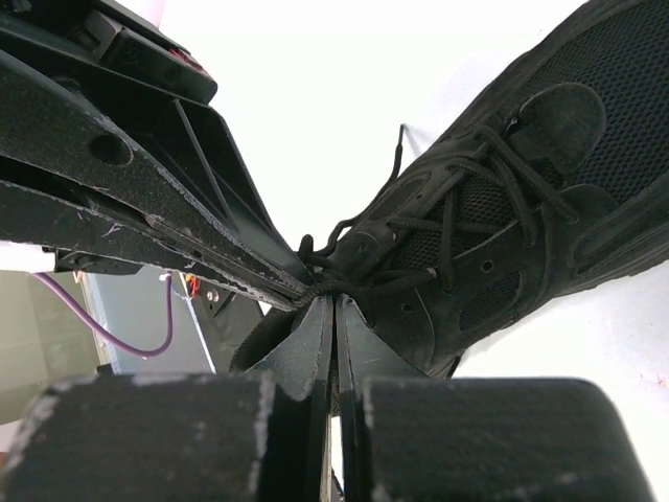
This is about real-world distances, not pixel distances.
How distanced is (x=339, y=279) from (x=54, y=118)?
0.10 m

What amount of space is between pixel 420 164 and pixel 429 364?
0.278ft

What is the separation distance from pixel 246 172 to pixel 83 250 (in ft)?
0.21

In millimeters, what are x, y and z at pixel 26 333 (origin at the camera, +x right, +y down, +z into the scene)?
(-1669, 424, 2157)

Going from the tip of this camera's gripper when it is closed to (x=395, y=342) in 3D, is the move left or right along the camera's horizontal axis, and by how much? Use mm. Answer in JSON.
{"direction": "right", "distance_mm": 22}

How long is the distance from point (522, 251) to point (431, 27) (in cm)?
17.5

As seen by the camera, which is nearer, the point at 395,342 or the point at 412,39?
the point at 395,342

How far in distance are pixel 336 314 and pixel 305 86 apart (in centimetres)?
26.2

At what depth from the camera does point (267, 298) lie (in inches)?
5.70

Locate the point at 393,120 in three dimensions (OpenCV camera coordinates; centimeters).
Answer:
(3.6, -8.8, 26.9)

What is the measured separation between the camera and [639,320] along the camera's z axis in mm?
180

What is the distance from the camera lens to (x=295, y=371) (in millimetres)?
78

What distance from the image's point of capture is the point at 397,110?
26.7 centimetres

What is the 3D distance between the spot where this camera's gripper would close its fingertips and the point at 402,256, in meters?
0.03

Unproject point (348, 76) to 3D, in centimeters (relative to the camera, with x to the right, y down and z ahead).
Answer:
(0.7, -12.8, 29.6)

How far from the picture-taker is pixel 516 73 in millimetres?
158

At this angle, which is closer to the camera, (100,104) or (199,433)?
(199,433)

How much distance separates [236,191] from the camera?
156 mm

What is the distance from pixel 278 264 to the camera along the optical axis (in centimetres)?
14.0

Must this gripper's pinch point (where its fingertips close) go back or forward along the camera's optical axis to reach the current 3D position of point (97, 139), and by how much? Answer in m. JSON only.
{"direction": "back", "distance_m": 0.053}

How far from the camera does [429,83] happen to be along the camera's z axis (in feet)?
0.82

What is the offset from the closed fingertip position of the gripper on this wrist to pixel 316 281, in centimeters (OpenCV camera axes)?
(-0.8, -0.6, 0.7)

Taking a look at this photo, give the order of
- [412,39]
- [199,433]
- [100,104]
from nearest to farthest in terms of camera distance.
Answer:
[199,433] < [100,104] < [412,39]

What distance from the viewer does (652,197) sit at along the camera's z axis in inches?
4.91

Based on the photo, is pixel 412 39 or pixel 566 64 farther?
pixel 412 39

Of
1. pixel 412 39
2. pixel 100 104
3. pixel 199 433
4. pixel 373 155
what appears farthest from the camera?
pixel 373 155
